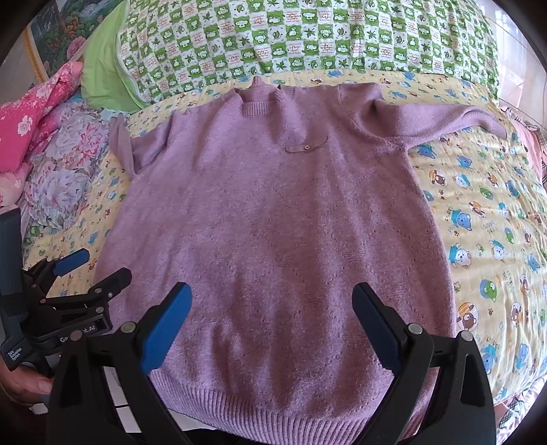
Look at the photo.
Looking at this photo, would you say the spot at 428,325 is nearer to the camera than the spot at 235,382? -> yes
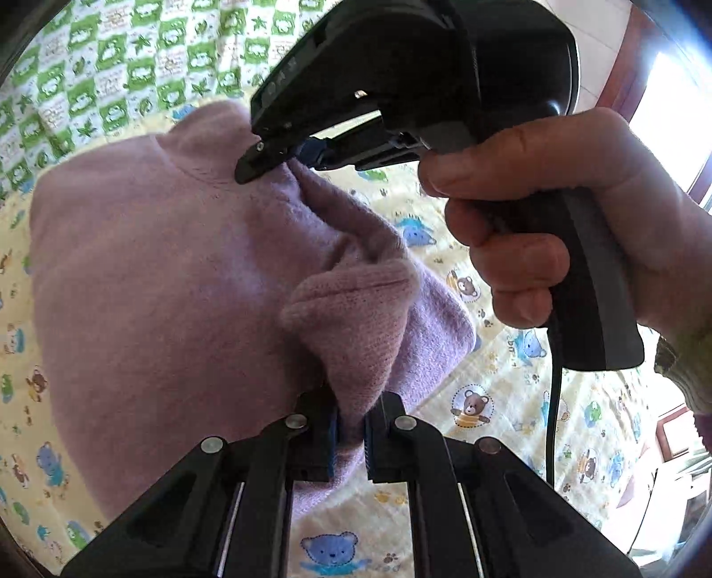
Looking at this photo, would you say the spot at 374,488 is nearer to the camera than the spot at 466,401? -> yes
